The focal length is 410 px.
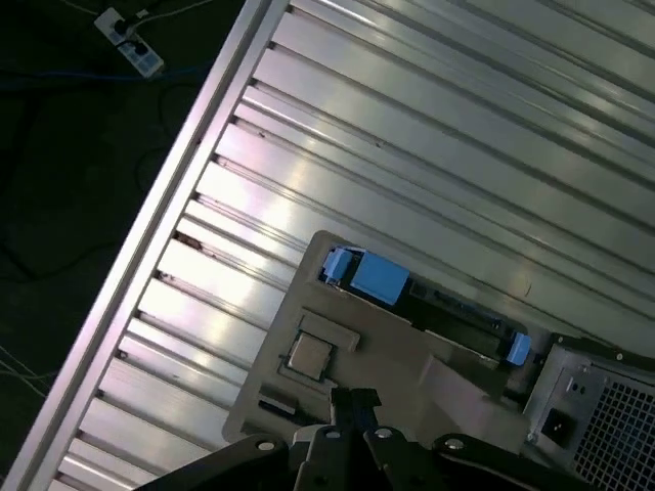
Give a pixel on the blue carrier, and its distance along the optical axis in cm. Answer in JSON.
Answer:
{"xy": [378, 277], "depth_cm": 21.5}

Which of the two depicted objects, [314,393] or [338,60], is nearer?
[314,393]

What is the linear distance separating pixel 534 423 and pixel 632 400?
9.3 centimetres

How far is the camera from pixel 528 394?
37.4cm

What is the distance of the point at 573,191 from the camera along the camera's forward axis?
387mm

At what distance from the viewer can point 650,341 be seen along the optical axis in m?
0.38

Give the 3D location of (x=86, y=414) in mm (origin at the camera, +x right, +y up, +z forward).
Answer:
(-217, -148, 363)

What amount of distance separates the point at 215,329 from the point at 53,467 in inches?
7.44

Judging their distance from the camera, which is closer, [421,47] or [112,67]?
[421,47]

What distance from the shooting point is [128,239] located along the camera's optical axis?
369mm

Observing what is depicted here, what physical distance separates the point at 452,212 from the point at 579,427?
0.20 meters

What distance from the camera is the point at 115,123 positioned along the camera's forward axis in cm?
120.5

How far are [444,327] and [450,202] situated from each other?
0.19 m

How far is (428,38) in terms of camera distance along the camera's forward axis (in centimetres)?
38.6

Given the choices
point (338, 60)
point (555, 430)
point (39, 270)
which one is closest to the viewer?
point (555, 430)

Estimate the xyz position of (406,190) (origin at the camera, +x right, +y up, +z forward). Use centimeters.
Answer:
(7.6, 5.7, 38.0)

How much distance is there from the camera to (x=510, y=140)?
38.4 cm

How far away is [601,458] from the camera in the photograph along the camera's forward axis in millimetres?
283
